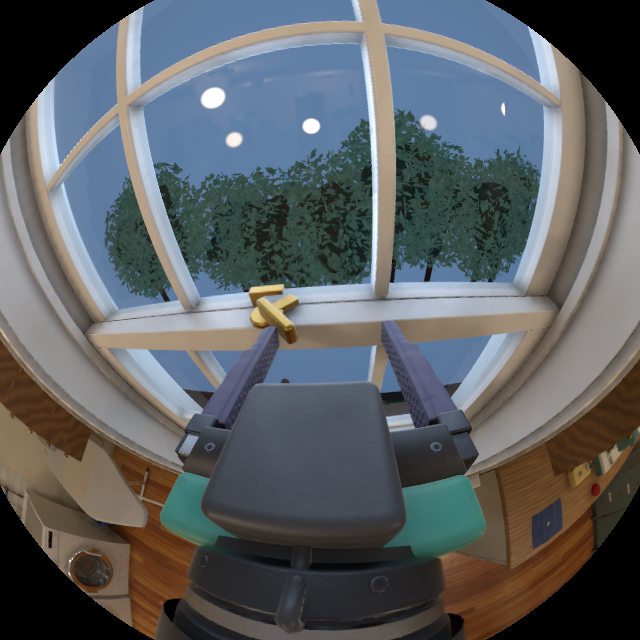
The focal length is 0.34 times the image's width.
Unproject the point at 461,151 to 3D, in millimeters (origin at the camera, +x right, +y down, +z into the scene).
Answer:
(3089, -3679, 2995)

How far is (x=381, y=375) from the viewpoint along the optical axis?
0.258m

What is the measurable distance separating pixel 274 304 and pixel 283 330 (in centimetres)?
6.0

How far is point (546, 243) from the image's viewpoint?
14.9 cm

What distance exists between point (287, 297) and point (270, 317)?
51mm

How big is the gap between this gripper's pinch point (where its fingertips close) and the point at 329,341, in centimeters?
4.7

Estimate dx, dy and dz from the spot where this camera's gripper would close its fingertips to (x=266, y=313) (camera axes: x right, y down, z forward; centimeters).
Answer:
(-5.2, -1.6, 1.0)

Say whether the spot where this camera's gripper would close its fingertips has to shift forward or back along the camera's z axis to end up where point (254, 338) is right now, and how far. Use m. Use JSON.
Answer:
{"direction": "forward", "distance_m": 0.046}

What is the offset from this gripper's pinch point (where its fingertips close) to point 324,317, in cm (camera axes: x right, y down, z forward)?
(-0.3, -1.3, 3.7)

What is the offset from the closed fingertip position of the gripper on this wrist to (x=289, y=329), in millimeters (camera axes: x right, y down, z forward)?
(-30, -4, -8)

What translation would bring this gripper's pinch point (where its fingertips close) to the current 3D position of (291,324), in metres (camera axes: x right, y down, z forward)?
(-0.029, -0.007, -0.007)

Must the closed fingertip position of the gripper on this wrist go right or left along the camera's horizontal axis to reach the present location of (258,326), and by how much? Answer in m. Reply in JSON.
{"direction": "left", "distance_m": 0.065}

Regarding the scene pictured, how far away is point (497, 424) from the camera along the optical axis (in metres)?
0.307

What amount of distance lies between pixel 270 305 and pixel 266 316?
1.0 cm

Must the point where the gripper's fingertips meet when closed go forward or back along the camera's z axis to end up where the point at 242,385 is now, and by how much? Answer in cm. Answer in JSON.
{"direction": "back", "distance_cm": 6.8}

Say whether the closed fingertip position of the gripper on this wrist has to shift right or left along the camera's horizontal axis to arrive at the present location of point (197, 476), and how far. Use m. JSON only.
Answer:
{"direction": "left", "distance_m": 0.042}

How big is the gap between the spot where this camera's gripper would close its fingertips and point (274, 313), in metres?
0.047

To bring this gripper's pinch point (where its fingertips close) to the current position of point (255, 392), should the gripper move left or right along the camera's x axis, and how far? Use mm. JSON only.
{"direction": "left", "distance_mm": 22}

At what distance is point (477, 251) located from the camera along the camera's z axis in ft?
12.856

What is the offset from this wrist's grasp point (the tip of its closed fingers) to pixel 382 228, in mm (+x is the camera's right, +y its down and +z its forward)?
(47, -90, 4)
